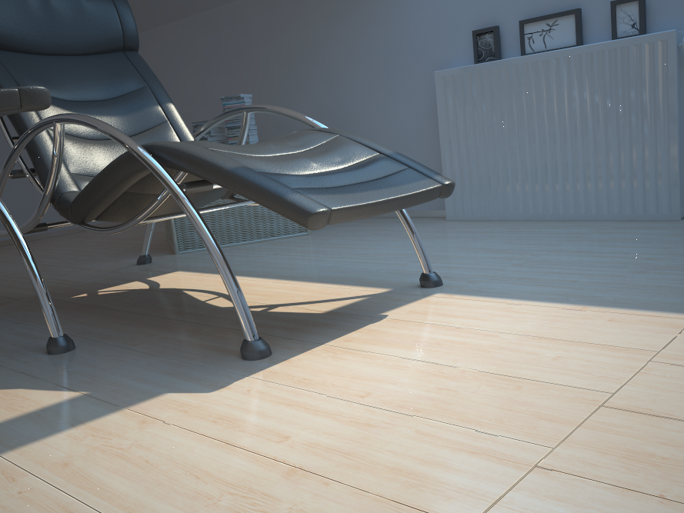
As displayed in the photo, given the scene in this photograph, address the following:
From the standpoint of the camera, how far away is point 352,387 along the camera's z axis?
1.41 metres

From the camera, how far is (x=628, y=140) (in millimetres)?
3010

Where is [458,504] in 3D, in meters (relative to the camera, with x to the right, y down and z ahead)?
(0.16, 0.34, 0.93)

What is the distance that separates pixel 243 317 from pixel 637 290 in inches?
43.0

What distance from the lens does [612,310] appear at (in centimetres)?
174

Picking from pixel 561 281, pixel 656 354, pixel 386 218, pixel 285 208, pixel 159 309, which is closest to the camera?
pixel 656 354

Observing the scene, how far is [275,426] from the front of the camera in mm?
1251

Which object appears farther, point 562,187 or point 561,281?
point 562,187

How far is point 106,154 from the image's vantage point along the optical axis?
2.58 m

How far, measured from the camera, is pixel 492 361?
1.46m

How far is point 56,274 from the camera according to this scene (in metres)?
3.36

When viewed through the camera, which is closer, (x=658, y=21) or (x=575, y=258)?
(x=575, y=258)

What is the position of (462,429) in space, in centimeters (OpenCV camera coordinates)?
(20, 29, 115)

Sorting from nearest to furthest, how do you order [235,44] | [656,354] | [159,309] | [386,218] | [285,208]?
[656,354] < [285,208] < [159,309] < [386,218] < [235,44]

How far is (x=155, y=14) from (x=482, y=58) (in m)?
2.79

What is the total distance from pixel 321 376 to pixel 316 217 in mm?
366

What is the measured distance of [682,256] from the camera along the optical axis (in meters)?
2.26

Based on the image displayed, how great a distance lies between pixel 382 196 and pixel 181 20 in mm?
3902

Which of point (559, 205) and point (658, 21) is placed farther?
point (559, 205)

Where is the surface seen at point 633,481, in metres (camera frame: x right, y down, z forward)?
(0.40, 0.31, 0.93)

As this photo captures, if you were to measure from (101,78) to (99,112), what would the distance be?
207 millimetres

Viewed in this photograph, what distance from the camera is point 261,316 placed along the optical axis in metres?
2.07

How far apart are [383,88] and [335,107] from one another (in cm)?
40
